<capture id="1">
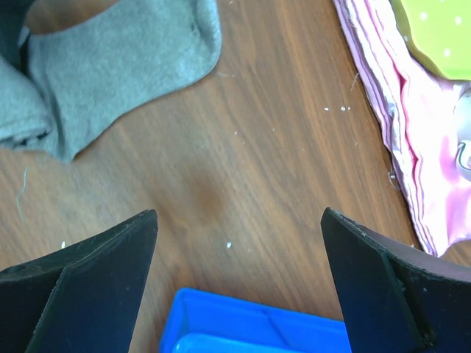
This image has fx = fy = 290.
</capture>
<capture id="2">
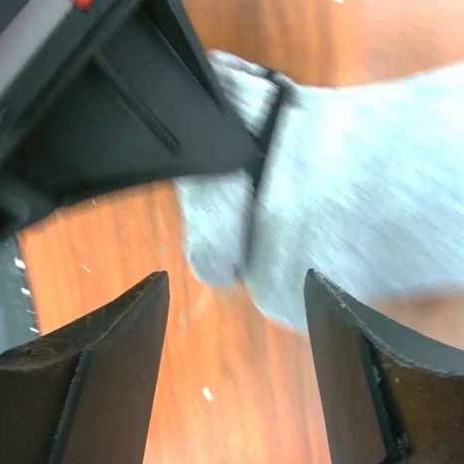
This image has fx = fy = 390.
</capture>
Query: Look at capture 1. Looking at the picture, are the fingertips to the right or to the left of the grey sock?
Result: right
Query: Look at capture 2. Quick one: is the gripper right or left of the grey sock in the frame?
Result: left
